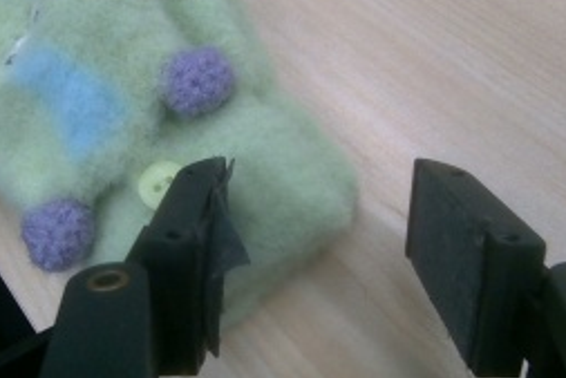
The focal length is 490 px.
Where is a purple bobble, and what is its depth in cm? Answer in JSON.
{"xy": [59, 222], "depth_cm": 12.0}
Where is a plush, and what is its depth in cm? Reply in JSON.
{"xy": [92, 79], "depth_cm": 12.5}
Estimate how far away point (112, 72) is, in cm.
12.5
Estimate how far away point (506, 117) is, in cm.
13.2
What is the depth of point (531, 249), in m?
0.068
